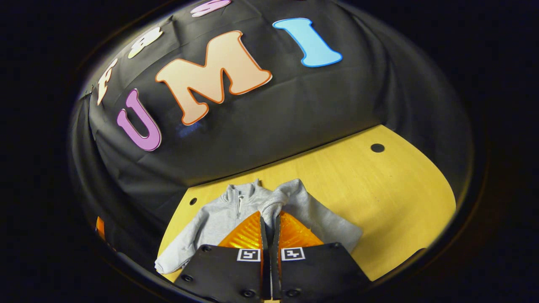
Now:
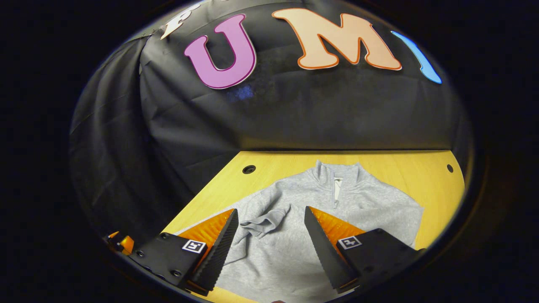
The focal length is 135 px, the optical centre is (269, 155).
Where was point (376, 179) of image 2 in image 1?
[264, 191]
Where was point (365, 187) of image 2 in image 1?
[256, 200]
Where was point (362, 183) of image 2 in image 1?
[253, 197]
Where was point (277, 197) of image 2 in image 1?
[206, 217]
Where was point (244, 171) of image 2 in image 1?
[190, 203]
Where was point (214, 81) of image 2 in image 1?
[145, 146]
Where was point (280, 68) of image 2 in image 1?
[177, 128]
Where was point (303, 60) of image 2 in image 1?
[185, 118]
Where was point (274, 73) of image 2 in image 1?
[175, 133]
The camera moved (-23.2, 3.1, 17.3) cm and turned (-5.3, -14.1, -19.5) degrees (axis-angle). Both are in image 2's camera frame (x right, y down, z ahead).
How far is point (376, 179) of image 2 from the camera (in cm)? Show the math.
Same point in image 1: (264, 191)
Lens distortion: too large to triangulate
Depth by eye ≈ 26.9 cm
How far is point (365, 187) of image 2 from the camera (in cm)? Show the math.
Same point in image 1: (256, 200)
Lens distortion: too large to triangulate
Depth by eye ≈ 27.5 cm
